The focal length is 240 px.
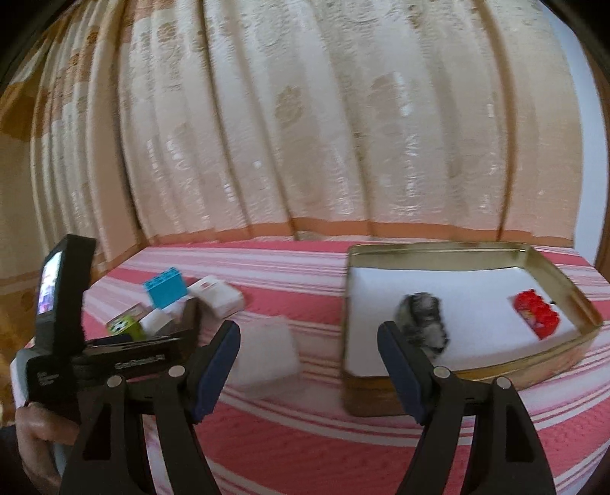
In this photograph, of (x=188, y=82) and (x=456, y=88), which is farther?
(x=188, y=82)

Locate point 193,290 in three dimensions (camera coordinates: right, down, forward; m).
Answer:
(-0.153, 0.038, 0.286)

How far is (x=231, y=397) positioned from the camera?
17.0 centimetres

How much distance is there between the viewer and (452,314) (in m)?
0.22

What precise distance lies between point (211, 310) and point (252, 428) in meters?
0.16

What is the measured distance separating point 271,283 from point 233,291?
0.231ft

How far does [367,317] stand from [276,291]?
133mm

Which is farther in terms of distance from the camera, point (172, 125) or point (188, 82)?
point (172, 125)

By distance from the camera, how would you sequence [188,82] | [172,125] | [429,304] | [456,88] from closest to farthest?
[429,304], [456,88], [188,82], [172,125]

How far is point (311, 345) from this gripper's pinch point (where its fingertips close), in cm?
10.4

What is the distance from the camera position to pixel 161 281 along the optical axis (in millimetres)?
301

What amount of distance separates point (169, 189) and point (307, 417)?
565mm

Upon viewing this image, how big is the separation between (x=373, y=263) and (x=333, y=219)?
0.525 ft

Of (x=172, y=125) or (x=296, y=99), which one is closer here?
(x=296, y=99)

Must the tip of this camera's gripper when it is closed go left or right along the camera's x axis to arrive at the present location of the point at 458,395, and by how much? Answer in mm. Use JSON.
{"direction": "right", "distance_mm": 48}

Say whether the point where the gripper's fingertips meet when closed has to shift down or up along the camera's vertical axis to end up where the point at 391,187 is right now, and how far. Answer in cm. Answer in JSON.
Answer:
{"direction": "up", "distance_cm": 16.8}

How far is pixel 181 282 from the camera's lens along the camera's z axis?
1.054 ft

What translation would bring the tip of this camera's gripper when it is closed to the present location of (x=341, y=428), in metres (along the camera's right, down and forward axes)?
(0.023, 0.085, 0.009)

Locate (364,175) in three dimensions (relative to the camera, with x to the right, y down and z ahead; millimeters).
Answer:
(101, -154, 387)

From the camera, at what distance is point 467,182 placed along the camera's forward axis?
0.33 meters

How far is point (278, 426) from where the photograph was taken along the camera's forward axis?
0.474ft

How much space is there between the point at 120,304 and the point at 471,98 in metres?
0.71

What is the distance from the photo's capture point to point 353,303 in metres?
0.26

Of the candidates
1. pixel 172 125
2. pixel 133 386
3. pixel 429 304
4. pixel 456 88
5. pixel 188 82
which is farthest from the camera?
pixel 172 125

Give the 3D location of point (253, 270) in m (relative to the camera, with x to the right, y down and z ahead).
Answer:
(-0.090, 0.013, 0.380)

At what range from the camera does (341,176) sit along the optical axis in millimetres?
382

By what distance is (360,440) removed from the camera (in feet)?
0.41
